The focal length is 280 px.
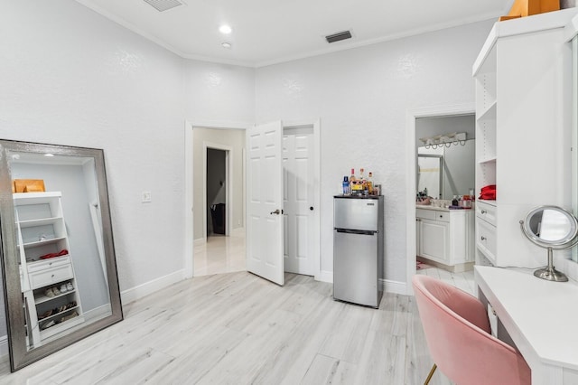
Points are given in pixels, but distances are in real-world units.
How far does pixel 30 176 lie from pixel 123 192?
2.51ft

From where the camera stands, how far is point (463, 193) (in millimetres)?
4211

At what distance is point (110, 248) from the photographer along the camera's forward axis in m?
2.54

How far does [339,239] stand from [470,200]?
2.36m

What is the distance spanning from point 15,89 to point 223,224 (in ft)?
15.2

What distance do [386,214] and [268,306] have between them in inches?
63.4

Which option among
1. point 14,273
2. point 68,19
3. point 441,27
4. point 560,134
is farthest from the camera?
point 441,27

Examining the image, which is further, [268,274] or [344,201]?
[268,274]

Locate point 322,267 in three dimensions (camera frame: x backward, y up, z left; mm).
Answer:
(-3471, -938, -426)

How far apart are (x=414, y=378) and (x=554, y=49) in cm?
203

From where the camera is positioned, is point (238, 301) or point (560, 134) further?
point (238, 301)

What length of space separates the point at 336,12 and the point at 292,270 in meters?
3.06

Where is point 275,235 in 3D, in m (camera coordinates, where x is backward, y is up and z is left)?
(-3.32, -0.52, 0.16)

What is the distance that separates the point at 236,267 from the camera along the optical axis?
158 inches

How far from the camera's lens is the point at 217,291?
3.12 meters

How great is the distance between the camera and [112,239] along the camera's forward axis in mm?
2566

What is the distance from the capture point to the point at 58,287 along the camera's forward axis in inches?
85.0

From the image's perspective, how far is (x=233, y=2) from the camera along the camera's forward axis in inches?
97.6

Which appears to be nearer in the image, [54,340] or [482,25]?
[54,340]

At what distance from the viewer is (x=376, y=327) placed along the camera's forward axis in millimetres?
2357

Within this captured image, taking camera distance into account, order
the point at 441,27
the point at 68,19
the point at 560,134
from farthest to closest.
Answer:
1. the point at 441,27
2. the point at 68,19
3. the point at 560,134

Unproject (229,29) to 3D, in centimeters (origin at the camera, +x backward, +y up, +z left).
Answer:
(-292, 172, 63)

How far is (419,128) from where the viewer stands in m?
4.61
